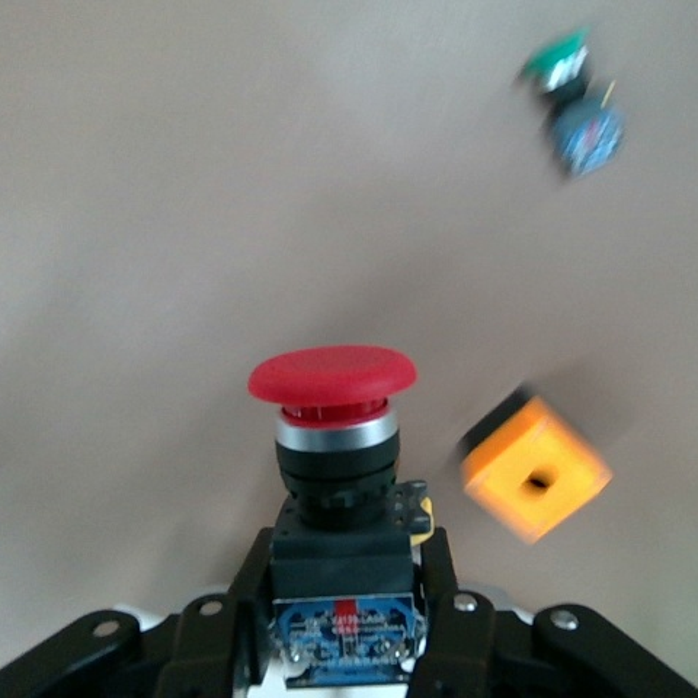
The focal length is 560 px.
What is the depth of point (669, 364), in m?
0.450
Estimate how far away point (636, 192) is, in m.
0.401
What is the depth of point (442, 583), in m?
0.127
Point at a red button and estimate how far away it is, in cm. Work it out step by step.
Location: (330, 383)
Edge pixels: (249, 391), (413, 380)
Size in the image = sqrt((413 - 249)**2 + (391 - 380)**2) = 164 px
Real size ~ 4.2 cm
Depth = focal length * real size / size in the image = 560 * 4.2 / 164 = 14.3 cm
